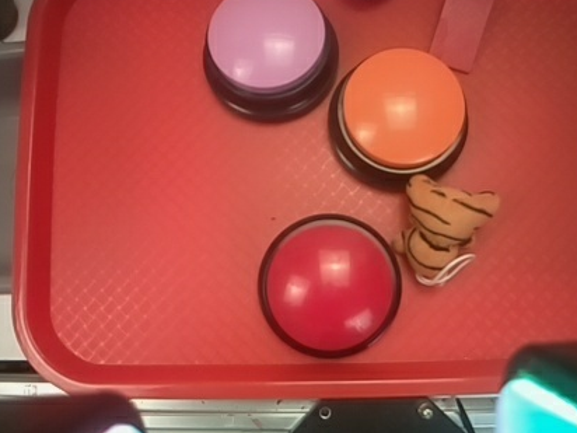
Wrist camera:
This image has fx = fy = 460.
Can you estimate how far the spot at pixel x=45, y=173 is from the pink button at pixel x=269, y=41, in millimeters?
approx. 178 mm
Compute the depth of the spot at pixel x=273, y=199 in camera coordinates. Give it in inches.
approx. 12.5 in
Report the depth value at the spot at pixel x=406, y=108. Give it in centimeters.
approx. 28.2 cm
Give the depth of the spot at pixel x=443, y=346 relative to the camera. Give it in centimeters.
approx. 29.3 cm
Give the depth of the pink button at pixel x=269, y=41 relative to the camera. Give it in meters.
approx. 0.298 m
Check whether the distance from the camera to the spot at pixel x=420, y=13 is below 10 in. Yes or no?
no
